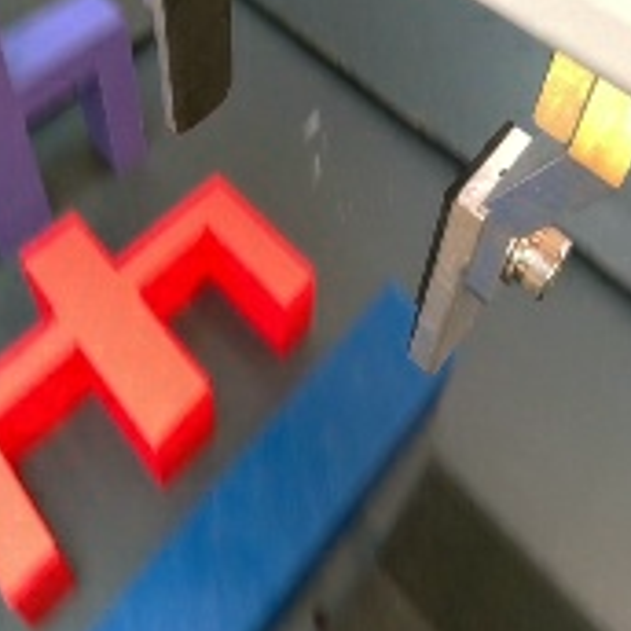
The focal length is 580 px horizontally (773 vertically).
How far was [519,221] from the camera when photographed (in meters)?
0.11

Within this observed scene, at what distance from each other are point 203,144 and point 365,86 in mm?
107

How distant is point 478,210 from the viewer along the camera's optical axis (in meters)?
0.12

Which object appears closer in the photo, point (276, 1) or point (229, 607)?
point (229, 607)

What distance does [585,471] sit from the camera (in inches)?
10.31

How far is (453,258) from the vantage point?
0.12 metres

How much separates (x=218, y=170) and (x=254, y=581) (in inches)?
7.68

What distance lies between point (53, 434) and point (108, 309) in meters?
0.05

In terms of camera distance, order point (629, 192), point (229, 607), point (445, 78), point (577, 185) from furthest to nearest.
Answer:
point (445, 78) → point (629, 192) → point (229, 607) → point (577, 185)

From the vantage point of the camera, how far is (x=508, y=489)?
254 millimetres

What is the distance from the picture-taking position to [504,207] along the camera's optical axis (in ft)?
0.37

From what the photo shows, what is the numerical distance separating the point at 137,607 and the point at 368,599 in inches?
3.43

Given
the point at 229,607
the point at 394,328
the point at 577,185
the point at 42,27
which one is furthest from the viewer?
the point at 42,27

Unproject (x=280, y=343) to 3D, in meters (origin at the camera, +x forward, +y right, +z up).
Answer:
(0.270, -0.017, -0.010)

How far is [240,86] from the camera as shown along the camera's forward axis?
0.37 meters

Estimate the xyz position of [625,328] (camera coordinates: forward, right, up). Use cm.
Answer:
(30.2, 15.6, -0.5)

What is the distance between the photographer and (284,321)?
0.26m

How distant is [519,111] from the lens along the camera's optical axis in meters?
0.33

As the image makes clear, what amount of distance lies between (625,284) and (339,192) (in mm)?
152

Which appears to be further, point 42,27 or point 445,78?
point 445,78

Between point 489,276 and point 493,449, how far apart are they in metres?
0.16

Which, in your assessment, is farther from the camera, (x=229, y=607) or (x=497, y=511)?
(x=497, y=511)

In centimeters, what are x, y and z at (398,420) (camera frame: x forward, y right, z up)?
(22.3, 3.1, -3.0)
